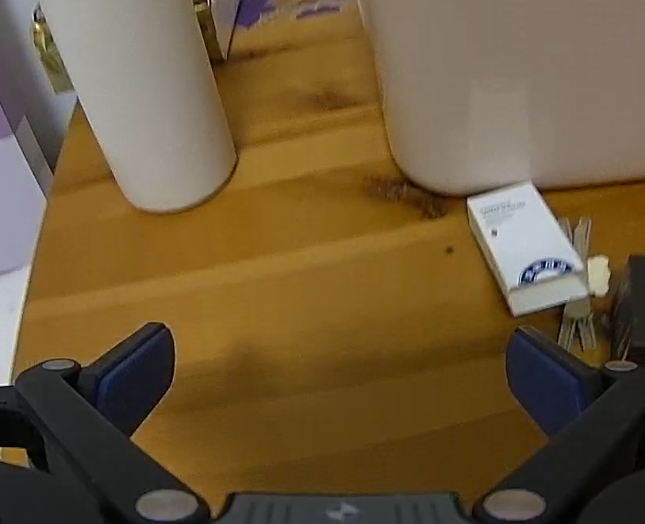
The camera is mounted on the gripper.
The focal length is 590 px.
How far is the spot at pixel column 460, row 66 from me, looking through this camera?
19.3 cm
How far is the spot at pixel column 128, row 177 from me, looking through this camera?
26.7 cm
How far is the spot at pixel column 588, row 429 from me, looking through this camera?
7.7 cm
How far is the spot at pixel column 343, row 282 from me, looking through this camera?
23.9 cm
